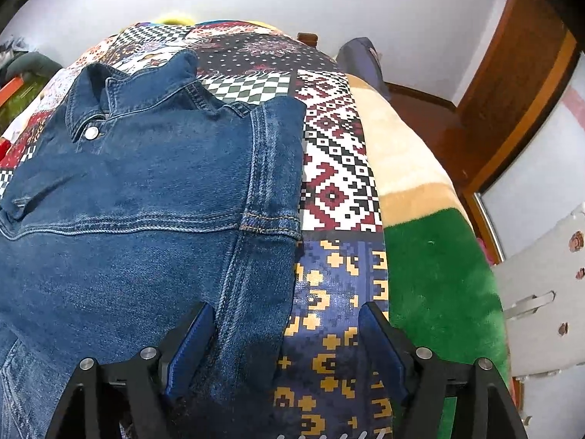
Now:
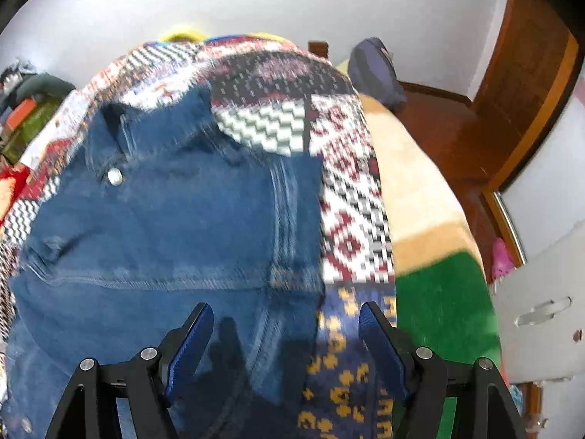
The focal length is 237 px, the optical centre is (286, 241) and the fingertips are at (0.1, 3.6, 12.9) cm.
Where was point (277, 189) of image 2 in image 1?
[256, 130]
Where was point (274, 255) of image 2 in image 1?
[247, 197]
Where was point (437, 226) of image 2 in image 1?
[425, 185]
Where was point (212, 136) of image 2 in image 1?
[194, 93]
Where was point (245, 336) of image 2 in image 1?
[208, 284]
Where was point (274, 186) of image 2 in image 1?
[253, 128]
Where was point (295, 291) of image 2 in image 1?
[268, 233]
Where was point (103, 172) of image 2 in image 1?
[81, 129]
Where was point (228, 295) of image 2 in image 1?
[194, 239]
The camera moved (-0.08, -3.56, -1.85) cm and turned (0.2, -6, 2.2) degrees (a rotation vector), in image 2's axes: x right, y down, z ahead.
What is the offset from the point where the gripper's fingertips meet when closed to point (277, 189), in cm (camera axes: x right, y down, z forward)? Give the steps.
Same point in image 1: (256, 130)
Lens distortion: too large to triangulate
Estimated depth ~ 19.0 cm
Right of the camera = (x - centre x) * depth / focal length = (277 - 286) * 19.0 / 237 = -0.7 cm
Down from the camera = (y - centre y) * depth / focal length = (189 - 241) * 19.0 / 237 = -4.2 cm
From the fingertips = (right, down, depth) - fingertips = (-0.7, -4.2, 19.0) - (0.1, 3.6, 12.9) = (-0.8, -7.8, 6.1) cm
Between the fingers? no
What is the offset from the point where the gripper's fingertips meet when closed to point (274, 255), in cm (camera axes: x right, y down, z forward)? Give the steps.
Same point in image 1: (247, 197)
Lens distortion: small
Corrected for the turn = (247, 197) rotated by (-0.2, 6, -2.2) degrees = (271, 199)
Parallax in y = 199 - 255 = -56 px
Pixels from centre = 199 - 241 = -42 px
Depth = (focal length * move down - pixels from centre * move ahead) / parallax = (237 * (-3.56) - (-42) * (-1.85)) / (-56) = (-843.72 - 77.7) / (-56) = -921.42 / (-56) = 16.5 cm
Right of the camera = (x - centre x) * depth / focal length = (274 - 286) * 16.5 / 237 = -0.8 cm
Down from the camera = (y - centre y) * depth / focal length = (255 - 241) * 16.5 / 237 = 1.0 cm
From the fingertips = (right, down, depth) - fingertips = (-0.8, 1.0, 16.5) - (0.1, 3.6, 12.9) = (-0.9, -2.6, 3.6) cm
Between the fingers? no
